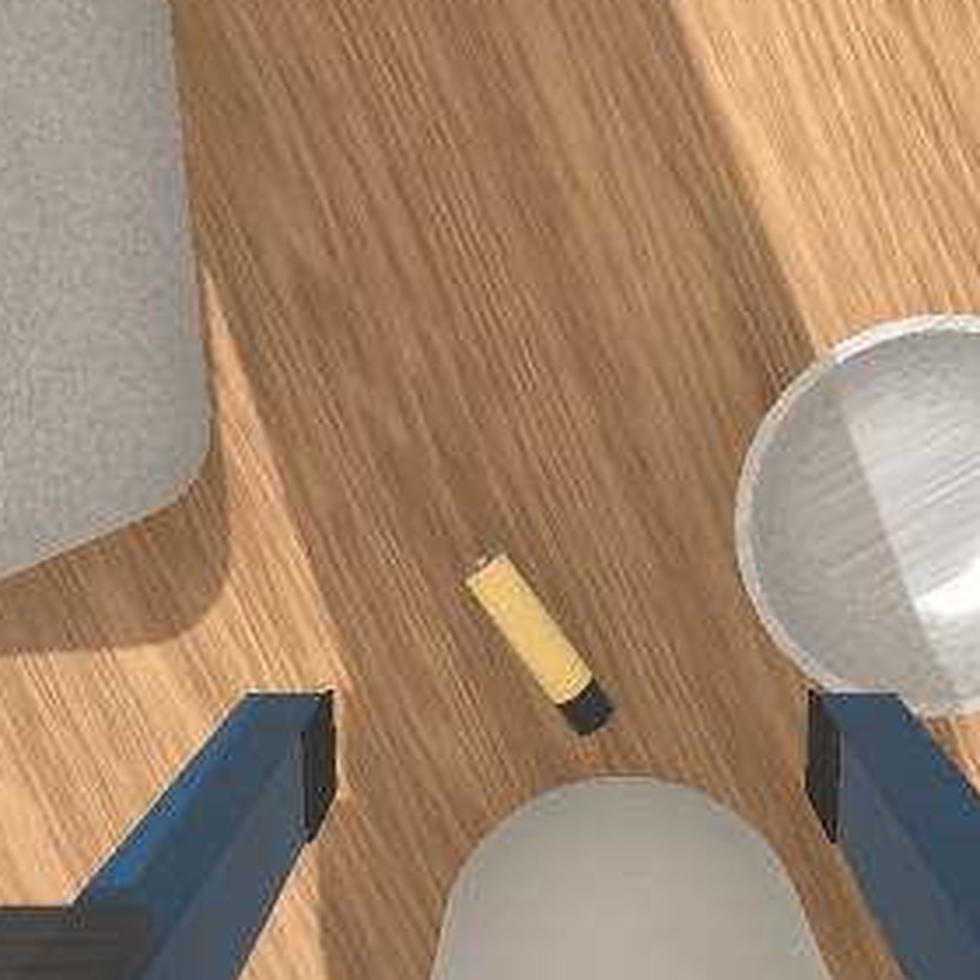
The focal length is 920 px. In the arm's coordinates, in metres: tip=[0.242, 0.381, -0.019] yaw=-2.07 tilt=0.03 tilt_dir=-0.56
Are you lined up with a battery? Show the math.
Battery: pixel (540, 642)
Going straight down, the gripper lands at: (570, 661)
Gap right in the picture ≈ -0.007 m
Gap up in the picture ≈ 0.004 m
Picture right, in the arm's axes = (cos(yaw), sin(yaw)) = (cos(-2.07), sin(-2.07)) = (-0.479, -0.878)
Picture up, in the arm's axes = (-sin(yaw), cos(yaw)) = (0.878, -0.479)
Move = gap right * picture right + gap up * picture up = -0.007 * (-0.479, -0.878) + 0.004 * (0.878, -0.479) = (0.007, 0.004) m
Goal = tip + move = (0.242, 0.381) + (0.007, 0.004) = (0.249, 0.385) m
Length of the move = sqrt(0.007^2 + 0.004^2) = 0.008 m
Lined up (within 0.02 m)? 0.008 < 0.02, so yes
